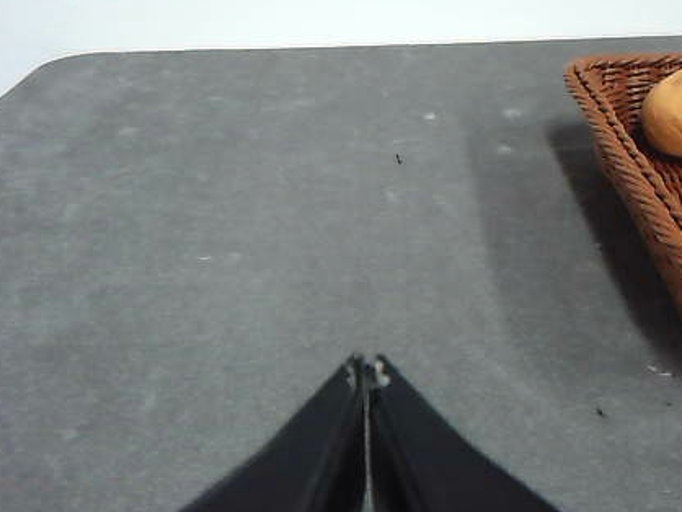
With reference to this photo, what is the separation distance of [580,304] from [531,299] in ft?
0.077

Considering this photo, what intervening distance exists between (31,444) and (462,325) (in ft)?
0.622

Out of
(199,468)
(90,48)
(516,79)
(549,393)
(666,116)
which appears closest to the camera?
(199,468)

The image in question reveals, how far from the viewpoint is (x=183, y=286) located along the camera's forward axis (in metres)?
0.384

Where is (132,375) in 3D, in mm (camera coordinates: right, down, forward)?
(-90, 52, 328)

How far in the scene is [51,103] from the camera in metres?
0.631

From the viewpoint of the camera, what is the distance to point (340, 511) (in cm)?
10.4

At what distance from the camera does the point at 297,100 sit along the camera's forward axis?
0.613 m

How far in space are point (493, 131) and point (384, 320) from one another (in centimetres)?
23.9

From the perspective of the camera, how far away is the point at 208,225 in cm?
43.6

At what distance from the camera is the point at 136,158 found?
20.36 inches

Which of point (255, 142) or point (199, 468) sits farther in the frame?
point (255, 142)

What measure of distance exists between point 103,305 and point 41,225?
10.1cm

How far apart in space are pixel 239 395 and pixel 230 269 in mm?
97

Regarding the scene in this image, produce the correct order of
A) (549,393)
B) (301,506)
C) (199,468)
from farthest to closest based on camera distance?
1. (549,393)
2. (199,468)
3. (301,506)

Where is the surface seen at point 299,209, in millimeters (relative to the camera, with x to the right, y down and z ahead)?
(-25, -28, 449)

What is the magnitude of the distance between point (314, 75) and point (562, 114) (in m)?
0.226

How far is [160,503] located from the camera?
0.891 feet

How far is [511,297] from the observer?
0.365m

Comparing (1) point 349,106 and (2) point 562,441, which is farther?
(1) point 349,106

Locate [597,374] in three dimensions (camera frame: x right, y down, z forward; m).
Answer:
(0.110, 0.051, 0.317)

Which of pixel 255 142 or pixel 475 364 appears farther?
pixel 255 142

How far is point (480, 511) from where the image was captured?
0.080m
